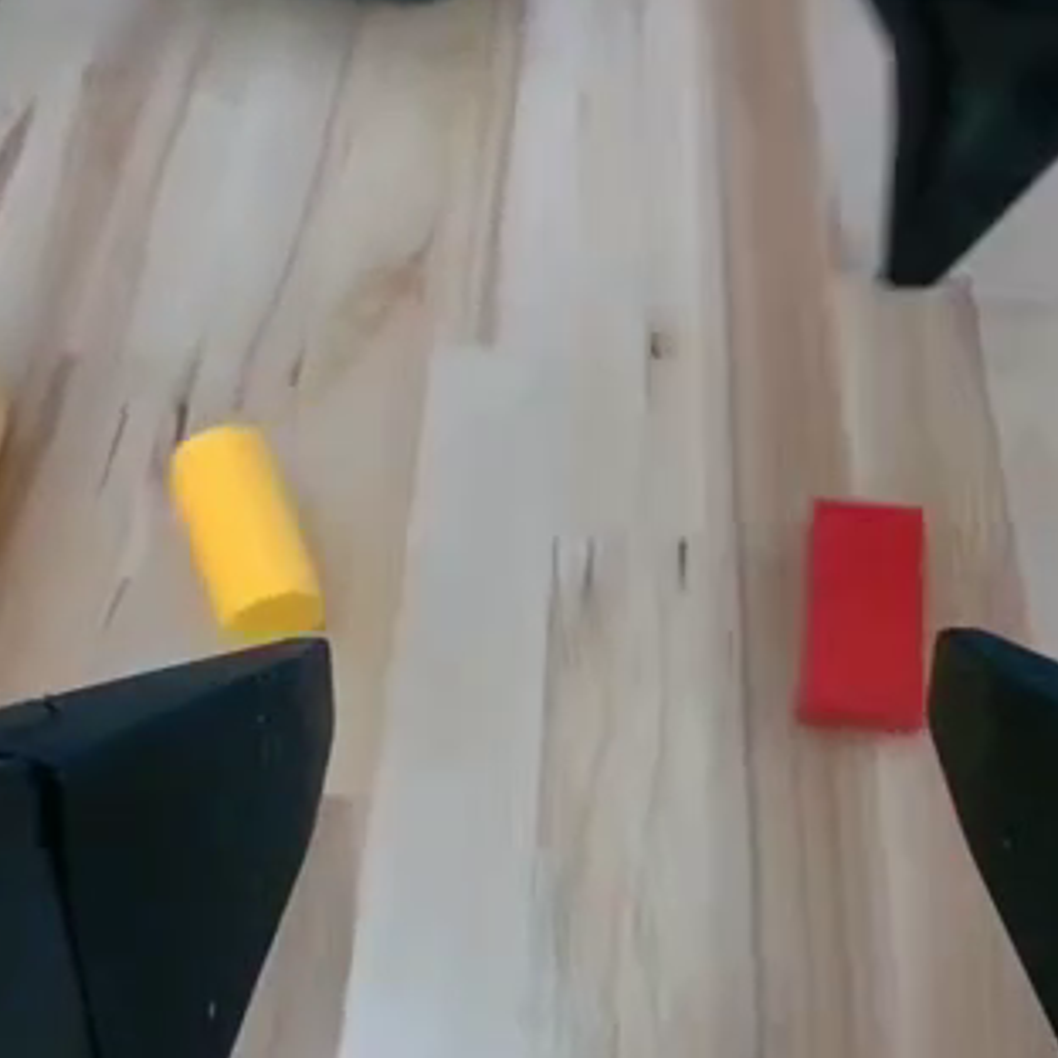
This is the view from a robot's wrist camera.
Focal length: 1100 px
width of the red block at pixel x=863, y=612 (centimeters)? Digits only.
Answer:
3.1
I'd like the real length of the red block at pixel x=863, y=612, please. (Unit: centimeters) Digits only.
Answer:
6.3
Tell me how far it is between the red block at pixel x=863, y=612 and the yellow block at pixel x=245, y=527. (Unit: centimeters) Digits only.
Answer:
17.0
